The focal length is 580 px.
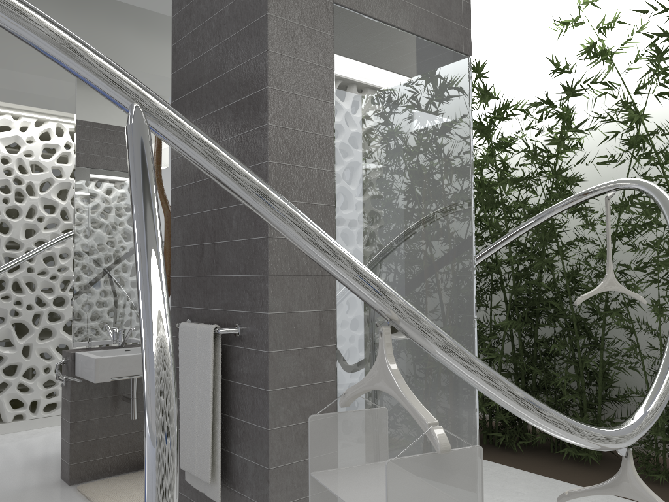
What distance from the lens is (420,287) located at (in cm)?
253

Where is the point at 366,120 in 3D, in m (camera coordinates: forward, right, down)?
(2.36, 0.13, -0.53)

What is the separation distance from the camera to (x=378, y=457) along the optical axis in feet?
4.50

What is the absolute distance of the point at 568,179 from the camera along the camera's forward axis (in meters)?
4.62

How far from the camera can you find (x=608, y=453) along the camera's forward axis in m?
4.94

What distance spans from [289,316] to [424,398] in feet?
2.69

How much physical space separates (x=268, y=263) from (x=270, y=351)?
1.01ft

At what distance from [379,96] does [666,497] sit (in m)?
3.48

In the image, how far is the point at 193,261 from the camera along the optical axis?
2464 mm

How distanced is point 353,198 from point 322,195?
159 millimetres

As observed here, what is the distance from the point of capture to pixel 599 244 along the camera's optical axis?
4.94 metres

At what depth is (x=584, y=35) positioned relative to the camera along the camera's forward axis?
544cm

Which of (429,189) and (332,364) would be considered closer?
(332,364)

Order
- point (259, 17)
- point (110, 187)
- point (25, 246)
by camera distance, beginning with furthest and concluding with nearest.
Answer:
point (25, 246), point (110, 187), point (259, 17)

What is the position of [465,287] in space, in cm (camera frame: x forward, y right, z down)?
(274, 62, 17)

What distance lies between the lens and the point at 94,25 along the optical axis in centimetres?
588

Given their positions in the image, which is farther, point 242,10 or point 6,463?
point 6,463

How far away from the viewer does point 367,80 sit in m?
2.38

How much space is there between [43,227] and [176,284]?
13.2 ft

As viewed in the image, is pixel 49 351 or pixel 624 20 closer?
pixel 624 20

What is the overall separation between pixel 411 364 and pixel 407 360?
32mm

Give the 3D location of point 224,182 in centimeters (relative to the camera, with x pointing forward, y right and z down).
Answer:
(106, -20, -12)

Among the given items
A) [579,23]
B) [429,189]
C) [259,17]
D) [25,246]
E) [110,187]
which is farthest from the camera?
[25,246]
